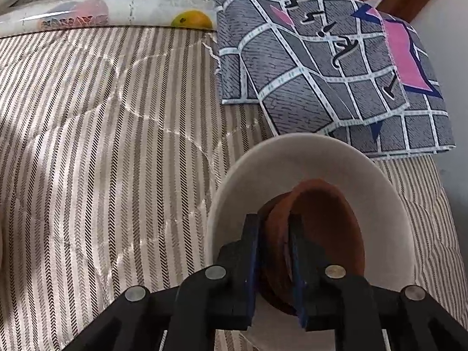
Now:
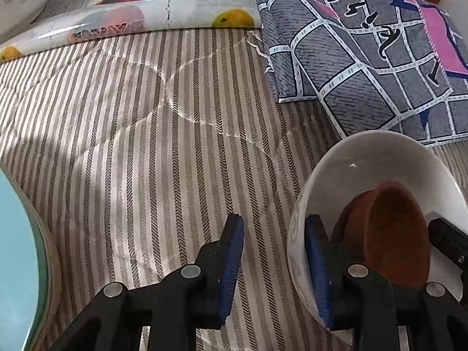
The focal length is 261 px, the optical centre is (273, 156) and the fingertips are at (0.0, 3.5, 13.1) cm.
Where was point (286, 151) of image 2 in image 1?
[223, 151]
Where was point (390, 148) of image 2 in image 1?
[320, 150]
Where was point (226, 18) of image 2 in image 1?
[185, 19]
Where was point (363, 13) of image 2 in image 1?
[321, 22]
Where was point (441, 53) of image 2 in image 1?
[400, 67]
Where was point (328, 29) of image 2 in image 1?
[275, 33]
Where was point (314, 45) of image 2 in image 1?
[259, 47]
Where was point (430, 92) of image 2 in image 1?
[384, 104]
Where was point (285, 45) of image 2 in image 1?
[233, 48]
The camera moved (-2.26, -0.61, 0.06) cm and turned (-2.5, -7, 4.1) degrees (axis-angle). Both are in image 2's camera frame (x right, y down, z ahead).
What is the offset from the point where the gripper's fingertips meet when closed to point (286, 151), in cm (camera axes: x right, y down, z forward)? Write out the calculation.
In image 1: (223, 151)
Lens distortion: small
With the camera's turn undone = (223, 151) rotated by (2.5, 7, -4.1) degrees = (255, 142)
Shift in x = 255 - 286 = -31 px
Pixels from centre = 255 - 273 = -18 px
Depth = (focal length * move right - pixels from centre * move ahead) / shift = (261 * (-2.26) - (-18) * 0.06) / (-31) = (-589.86 - (-1.08)) / (-31) = -588.78 / (-31) = 19.0 cm
Right of the camera = (x - centre x) * depth / focal length = (286 - 273) * 19.0 / 261 = 0.9 cm
Down from the camera = (y - centre y) * depth / focal length = (151 - 156) * 19.0 / 261 = -0.4 cm
From the fingertips = (right, down, depth) - fingertips = (0.9, -0.4, 19.0) - (0.0, 3.5, 13.1) = (0.9, -3.9, 5.9) cm
Would the fingertips close on that exact spot? no
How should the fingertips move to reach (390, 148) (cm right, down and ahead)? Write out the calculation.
In image 1: (320, 150)
Lens distortion: too large to triangulate
Estimated depth ~ 14.5 cm
Right of the camera ~ 7.0 cm
Down from the camera ~ -0.5 cm
From the fingertips = (right, down, depth) - fingertips = (7.0, -0.5, 14.5) - (0.0, 3.5, 13.1) = (7.0, -4.0, 1.4) cm
Would the fingertips close on that exact spot? no
